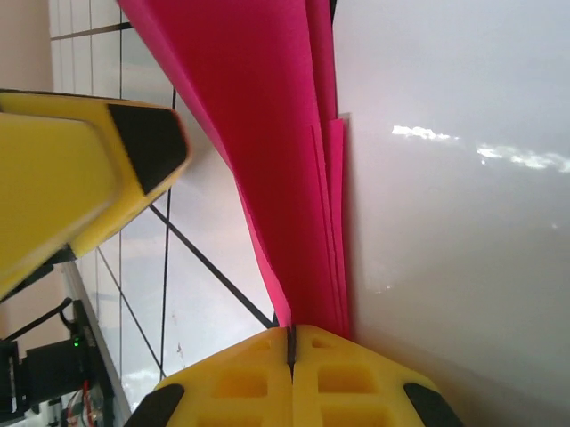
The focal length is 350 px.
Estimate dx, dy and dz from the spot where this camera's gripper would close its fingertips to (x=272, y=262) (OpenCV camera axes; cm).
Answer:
(-0.5, -2.2, 0.2)

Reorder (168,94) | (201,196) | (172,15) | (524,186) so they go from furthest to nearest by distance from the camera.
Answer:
(168,94) → (201,196) → (172,15) → (524,186)

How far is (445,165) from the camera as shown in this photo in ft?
0.218

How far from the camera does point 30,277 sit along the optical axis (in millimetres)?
125

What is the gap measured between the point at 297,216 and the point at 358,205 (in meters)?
0.016

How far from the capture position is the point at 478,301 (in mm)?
64

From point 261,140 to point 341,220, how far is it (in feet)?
0.097

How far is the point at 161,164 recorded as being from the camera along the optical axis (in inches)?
4.11

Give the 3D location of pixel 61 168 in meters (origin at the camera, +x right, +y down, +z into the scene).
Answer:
(-0.040, -0.009, 0.063)

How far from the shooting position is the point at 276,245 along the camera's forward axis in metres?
0.094

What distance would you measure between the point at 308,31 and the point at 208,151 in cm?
7.2

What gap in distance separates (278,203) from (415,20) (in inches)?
1.99

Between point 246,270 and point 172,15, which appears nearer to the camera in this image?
point 172,15

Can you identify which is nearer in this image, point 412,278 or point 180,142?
point 412,278

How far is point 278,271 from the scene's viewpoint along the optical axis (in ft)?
0.310

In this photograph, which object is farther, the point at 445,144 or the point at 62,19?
the point at 62,19

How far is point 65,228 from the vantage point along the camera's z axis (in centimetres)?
6.5

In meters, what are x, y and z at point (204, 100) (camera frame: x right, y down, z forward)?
(-0.022, -0.032, 0.095)

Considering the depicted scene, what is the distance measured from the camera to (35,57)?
1.780 feet

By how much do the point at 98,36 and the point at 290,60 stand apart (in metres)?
0.270

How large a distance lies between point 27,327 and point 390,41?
50.9 cm

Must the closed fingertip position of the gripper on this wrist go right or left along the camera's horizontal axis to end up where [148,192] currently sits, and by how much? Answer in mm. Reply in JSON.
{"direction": "left", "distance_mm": 44}

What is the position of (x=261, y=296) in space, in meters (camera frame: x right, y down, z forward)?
(-0.008, 0.027, 0.122)

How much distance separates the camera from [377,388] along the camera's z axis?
6.3 cm

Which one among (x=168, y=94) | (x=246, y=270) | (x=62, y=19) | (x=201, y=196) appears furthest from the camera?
(x=62, y=19)

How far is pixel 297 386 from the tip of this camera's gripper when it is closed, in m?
0.031

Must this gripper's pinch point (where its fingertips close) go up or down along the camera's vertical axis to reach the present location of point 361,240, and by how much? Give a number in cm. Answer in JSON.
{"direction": "up", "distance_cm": 2.9}
